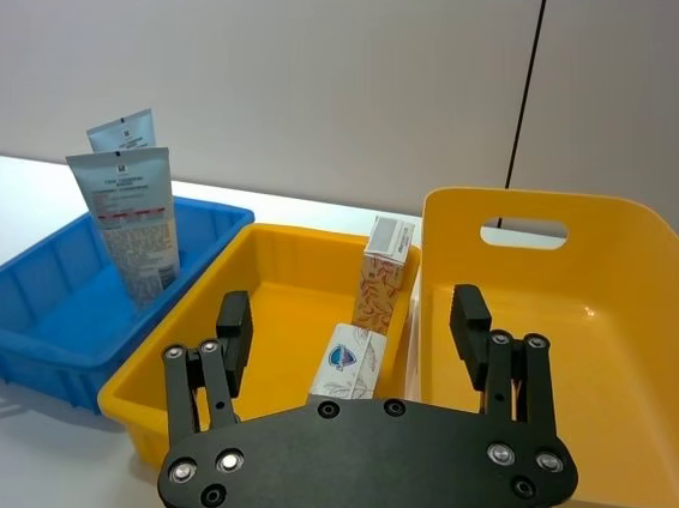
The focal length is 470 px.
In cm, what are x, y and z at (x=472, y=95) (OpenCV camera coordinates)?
(14.4, -17.3, 51.2)

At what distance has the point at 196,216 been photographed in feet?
1.695

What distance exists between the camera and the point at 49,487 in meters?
0.327

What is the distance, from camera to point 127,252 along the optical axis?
400 millimetres

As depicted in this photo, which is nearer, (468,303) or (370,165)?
(468,303)

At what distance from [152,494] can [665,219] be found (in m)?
0.558

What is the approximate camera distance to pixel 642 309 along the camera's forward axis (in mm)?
389

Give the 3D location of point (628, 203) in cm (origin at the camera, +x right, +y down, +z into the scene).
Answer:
(24.0, -4.3, 39.2)

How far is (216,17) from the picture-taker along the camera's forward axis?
0.553 metres

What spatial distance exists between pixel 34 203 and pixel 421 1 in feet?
1.948

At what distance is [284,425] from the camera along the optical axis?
0.120 metres

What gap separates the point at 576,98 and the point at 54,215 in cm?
66.9

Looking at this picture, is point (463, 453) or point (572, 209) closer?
point (463, 453)

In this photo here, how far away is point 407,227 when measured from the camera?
390 millimetres

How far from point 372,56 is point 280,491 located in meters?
0.504

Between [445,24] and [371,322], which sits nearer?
[371,322]

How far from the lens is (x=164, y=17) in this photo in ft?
1.885

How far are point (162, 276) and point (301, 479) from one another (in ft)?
1.166

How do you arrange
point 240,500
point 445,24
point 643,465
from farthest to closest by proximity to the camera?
point 445,24, point 643,465, point 240,500

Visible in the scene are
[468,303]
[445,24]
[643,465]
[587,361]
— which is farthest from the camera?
[445,24]

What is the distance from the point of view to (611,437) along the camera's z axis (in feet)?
1.141

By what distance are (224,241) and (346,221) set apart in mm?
204

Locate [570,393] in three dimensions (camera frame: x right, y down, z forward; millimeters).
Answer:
(186, 113, 379)
